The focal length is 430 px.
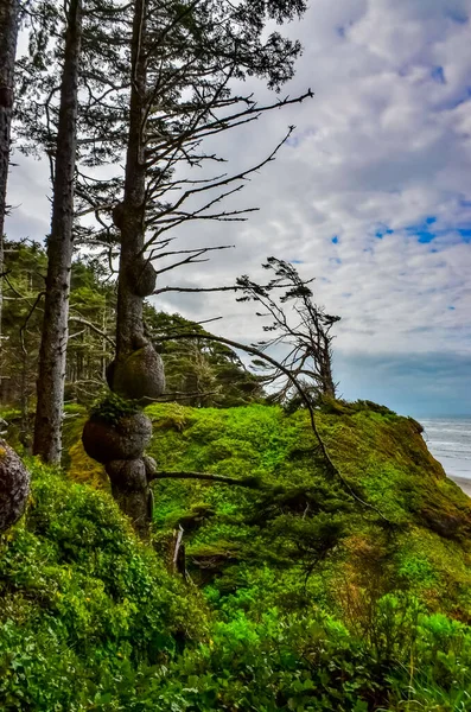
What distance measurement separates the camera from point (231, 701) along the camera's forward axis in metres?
2.26

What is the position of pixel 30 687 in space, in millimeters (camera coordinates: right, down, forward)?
(-1021, 1650, 2156)

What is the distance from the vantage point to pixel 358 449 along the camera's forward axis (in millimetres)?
9086

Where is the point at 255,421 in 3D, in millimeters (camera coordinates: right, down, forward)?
(523, 1708, 11242)

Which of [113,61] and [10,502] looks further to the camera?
[113,61]

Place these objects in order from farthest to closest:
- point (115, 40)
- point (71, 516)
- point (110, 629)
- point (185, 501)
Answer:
point (185, 501) > point (115, 40) > point (71, 516) > point (110, 629)

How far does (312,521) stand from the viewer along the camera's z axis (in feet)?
14.9

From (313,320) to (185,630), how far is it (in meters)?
10.3

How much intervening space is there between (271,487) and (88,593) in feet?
7.09

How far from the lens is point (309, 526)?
4.42m

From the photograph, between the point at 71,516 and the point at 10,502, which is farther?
the point at 71,516

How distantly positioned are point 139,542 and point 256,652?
2015 millimetres

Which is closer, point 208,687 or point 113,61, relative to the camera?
point 208,687

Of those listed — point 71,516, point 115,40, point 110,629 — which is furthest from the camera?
point 115,40

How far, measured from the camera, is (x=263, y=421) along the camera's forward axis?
36.4 ft

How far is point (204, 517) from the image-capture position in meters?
8.12

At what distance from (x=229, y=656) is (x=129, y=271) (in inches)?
142

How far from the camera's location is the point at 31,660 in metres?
2.33

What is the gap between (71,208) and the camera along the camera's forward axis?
251 inches

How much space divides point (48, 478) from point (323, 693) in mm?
3083

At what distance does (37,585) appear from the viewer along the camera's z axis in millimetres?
3053

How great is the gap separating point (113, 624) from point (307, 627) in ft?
5.11

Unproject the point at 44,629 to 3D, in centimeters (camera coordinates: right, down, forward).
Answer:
(-124, 177, 281)
